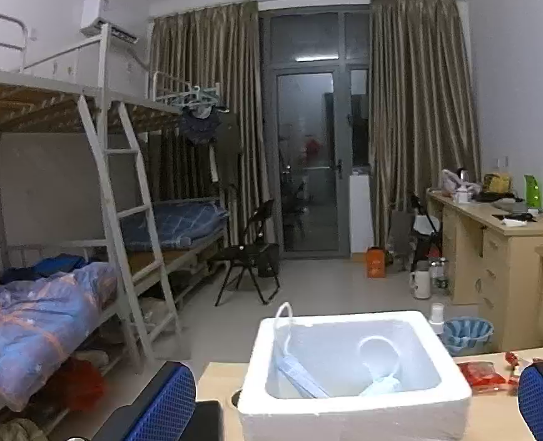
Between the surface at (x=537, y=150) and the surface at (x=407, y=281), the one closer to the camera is the surface at (x=537, y=150).
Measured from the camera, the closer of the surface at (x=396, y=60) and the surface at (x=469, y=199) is the surface at (x=469, y=199).
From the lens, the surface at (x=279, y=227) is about 400 centimeters away.
